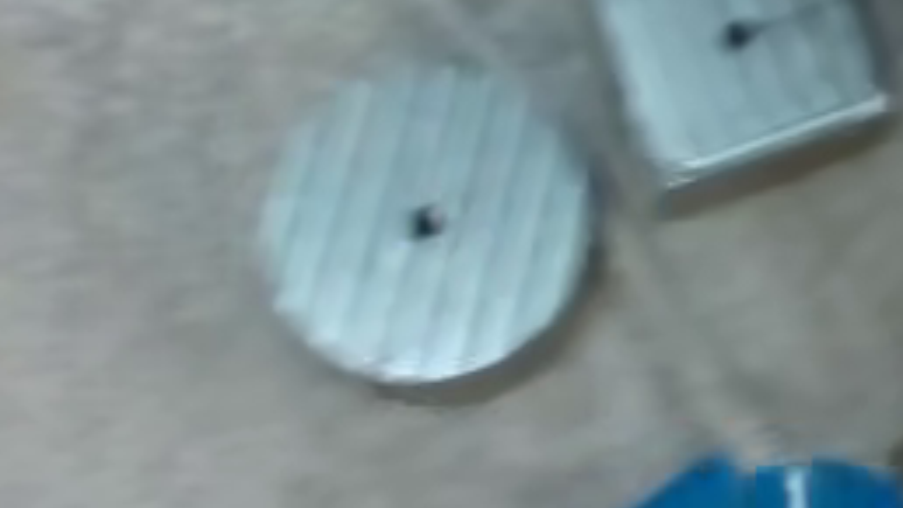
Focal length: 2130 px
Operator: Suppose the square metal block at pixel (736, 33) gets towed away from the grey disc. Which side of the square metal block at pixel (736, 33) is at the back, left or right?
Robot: left
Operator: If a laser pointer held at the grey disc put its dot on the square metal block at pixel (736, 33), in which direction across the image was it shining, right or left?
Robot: right
